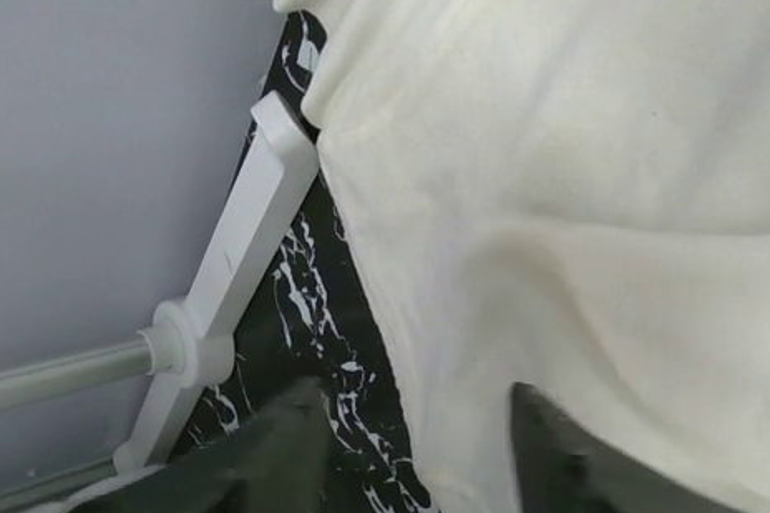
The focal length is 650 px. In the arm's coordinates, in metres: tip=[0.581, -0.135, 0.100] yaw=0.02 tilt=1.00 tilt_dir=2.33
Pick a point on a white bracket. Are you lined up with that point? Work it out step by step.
White bracket: pixel (193, 346)
Spot straight below the gripper: (601, 344)
Error right in the image ≈ -0.255 m
Error up in the image ≈ -0.045 m
Image right, in the arm's axes = (cos(yaw), sin(yaw)) = (cos(0.02), sin(0.02)) = (1.000, 0.020)
Image up, in the arm's axes = (-sin(yaw), cos(yaw)) = (-0.020, 1.000)
Move = error right * image right + error up * image up = -0.255 * (1.000, 0.020) + (-0.045) * (-0.020, 1.000) = (-0.254, -0.050) m
Target = tip + move = (0.581, -0.135) + (-0.254, -0.050) = (0.327, -0.185) m
Distance to move = sqrt((-0.254)^2 + (-0.050)^2) = 0.259 m
Lined up (within 0.02 m)? 0.259 >= 0.02, so no
